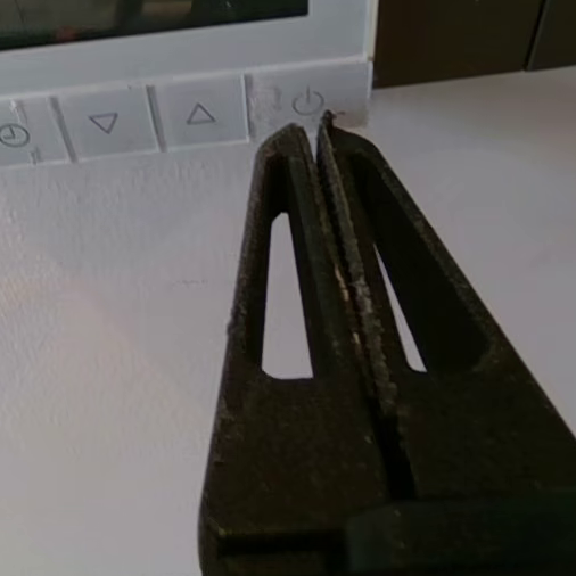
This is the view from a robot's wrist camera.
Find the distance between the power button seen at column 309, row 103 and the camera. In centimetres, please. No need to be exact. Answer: approx. 12 cm
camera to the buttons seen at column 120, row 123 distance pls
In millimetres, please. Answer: approx. 125 mm
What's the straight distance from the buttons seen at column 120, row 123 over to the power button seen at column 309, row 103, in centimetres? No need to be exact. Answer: approx. 3 cm
